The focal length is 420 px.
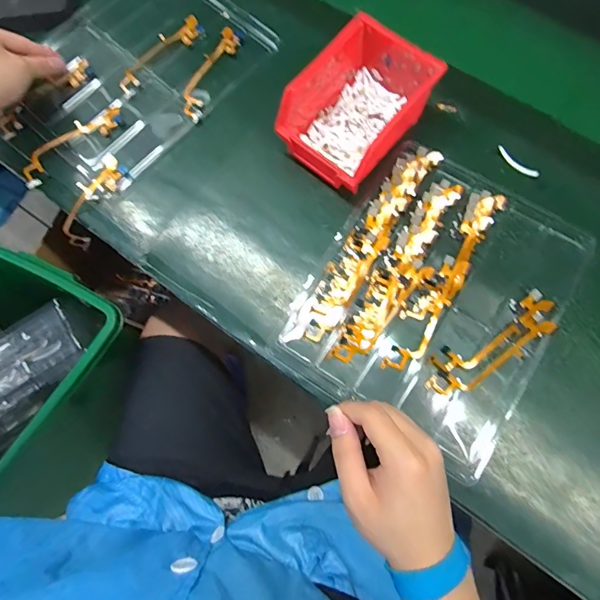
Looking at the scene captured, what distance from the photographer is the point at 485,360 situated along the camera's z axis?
38.8cm

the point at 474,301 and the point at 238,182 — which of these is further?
the point at 238,182

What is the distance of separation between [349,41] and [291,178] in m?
0.15

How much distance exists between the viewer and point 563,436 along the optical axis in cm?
39.0

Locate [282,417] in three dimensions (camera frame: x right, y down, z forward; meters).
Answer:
(-0.046, 0.312, 1.127)

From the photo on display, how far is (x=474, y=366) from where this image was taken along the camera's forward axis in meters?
0.39

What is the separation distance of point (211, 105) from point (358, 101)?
0.552 ft

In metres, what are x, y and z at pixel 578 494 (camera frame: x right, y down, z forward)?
(0.243, 0.169, 0.370)

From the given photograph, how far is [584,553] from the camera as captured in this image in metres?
0.36

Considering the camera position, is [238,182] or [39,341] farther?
[39,341]

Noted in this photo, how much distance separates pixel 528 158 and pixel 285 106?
0.874 ft

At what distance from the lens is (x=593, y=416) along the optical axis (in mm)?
393

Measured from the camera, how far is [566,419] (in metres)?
0.39

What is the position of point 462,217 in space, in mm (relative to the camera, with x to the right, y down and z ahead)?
(166, -84, 426)

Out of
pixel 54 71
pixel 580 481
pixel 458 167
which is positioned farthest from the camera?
pixel 54 71

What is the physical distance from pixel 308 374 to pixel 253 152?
253 millimetres

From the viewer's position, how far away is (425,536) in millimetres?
278

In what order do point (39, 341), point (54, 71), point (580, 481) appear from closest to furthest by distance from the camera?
point (580, 481)
point (54, 71)
point (39, 341)

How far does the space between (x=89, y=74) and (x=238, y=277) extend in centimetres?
31.6

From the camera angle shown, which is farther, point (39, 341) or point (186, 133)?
point (39, 341)

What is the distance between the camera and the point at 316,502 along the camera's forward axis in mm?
482

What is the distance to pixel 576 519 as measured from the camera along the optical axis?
36.5 cm

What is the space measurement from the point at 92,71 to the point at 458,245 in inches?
18.32
